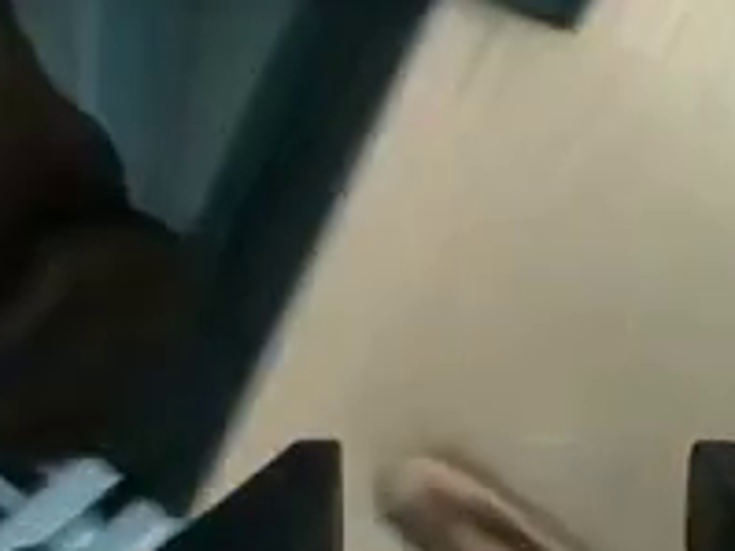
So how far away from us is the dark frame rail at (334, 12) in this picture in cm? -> 15.8 centimetres.
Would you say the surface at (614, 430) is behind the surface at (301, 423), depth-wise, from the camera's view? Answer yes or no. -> No.
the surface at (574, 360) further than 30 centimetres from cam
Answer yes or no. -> No.
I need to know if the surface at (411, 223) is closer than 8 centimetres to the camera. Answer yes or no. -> No.
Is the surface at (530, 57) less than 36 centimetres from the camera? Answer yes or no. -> Yes.
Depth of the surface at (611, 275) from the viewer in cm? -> 13.7 centimetres.
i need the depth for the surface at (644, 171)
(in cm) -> 13.7 centimetres.
